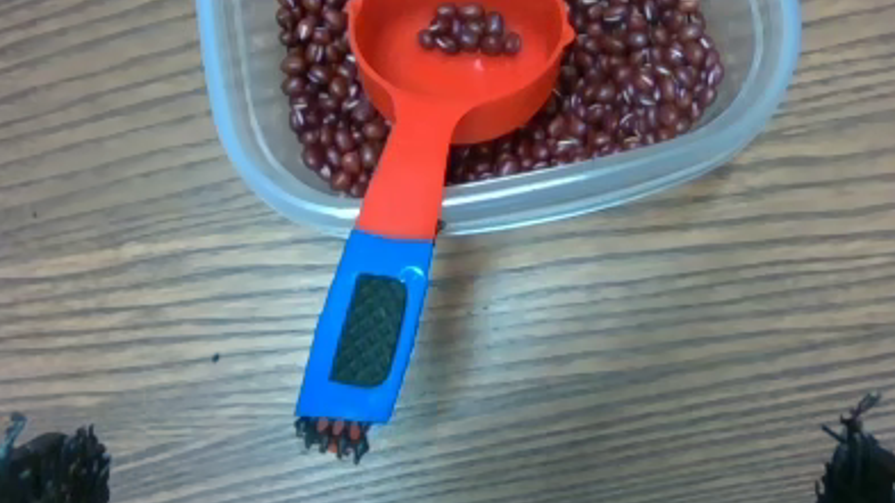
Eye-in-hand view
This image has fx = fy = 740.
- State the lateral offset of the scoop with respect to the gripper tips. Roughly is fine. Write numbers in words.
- Left by twenty-seven millimetres.
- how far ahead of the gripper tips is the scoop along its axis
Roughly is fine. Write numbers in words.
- Sixty-one millimetres.
